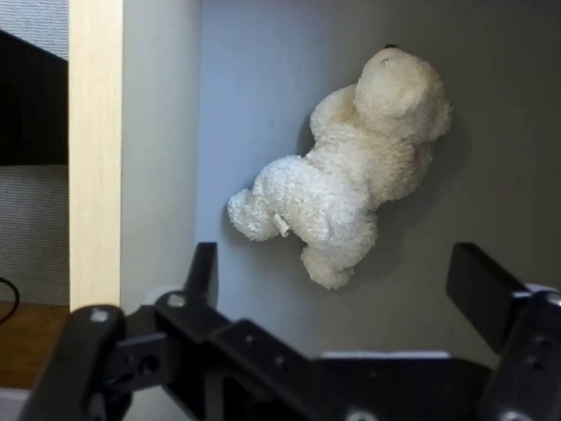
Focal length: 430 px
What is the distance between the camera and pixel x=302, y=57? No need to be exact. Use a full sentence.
In camera coordinates, pixel x=302, y=57 has a depth of 0.37 m.
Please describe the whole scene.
A fluffy, cream-white stuffed animal lies on a plain grey surface beside a raised side with a pale wooden edge. The dark jaws of a gripper reach in from the bottom of the view. Past the wooden edge on the left are a dark shape, a greyish textured area and a bit of brown floor.
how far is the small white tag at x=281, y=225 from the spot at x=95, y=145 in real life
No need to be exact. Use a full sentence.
The spot at x=95, y=145 and the small white tag at x=281, y=225 sit about 0.17 m from each other.
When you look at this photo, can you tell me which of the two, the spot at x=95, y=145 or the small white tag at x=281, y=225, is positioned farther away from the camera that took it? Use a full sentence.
From the camera's viewpoint, the farther of the spot at x=95, y=145 and the small white tag at x=281, y=225 is the small white tag.
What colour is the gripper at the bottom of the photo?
Mostly black
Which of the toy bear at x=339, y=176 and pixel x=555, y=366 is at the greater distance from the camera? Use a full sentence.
Of the toy bear at x=339, y=176 and pixel x=555, y=366, the one farther from the camera is the toy bear at x=339, y=176.
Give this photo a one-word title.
Teddy
